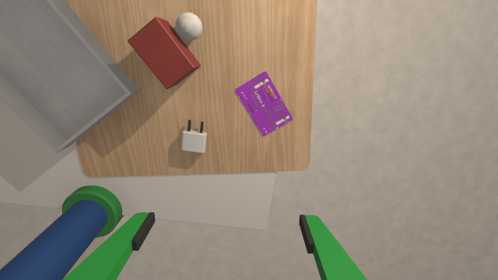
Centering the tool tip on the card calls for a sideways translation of 3 centimeters right.
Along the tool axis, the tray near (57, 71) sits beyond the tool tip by 28 centimeters.
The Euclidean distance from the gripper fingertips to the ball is 29 centimeters.
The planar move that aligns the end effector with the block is 10 centimeters left and 8 centimeters up.
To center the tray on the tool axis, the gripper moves 27 centimeters left and 5 centimeters up.
